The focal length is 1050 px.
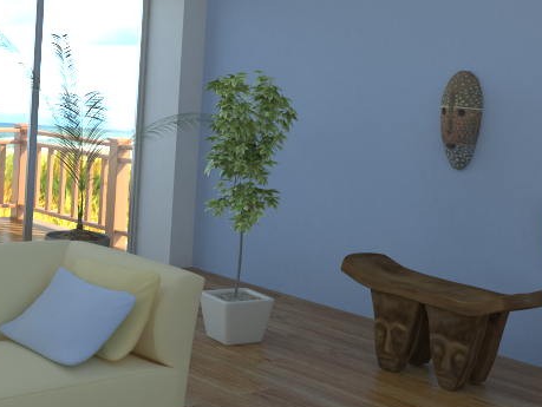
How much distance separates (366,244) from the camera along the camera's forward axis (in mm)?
6204

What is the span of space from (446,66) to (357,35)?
704mm

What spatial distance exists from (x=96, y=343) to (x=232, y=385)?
122 cm

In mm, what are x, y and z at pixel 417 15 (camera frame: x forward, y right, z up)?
(5839, 828, 1059)

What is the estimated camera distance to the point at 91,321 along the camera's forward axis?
3722 mm

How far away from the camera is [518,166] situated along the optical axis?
540 centimetres

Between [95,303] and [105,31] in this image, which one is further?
[105,31]

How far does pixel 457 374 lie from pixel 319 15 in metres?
2.55

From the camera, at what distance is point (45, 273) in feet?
13.8

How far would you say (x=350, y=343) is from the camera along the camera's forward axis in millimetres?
5600

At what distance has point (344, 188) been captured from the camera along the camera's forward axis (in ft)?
20.7

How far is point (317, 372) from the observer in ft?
16.6

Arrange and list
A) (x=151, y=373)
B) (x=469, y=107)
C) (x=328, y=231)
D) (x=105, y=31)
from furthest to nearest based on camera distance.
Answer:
(x=105, y=31) > (x=328, y=231) > (x=469, y=107) > (x=151, y=373)

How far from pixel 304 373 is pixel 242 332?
53cm

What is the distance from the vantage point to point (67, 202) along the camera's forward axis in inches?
282

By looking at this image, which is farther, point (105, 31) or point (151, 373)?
point (105, 31)

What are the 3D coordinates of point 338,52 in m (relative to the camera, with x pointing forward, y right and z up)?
(6.30, 0.41, 0.92)

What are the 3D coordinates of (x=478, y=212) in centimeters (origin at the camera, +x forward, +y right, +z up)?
(560, 111, -5)

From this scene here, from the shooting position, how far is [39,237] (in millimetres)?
7057

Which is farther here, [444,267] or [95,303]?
[444,267]

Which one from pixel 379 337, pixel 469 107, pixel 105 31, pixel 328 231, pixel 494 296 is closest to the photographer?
pixel 494 296

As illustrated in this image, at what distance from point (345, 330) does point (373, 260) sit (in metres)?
0.63

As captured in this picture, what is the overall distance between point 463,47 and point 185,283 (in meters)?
2.48
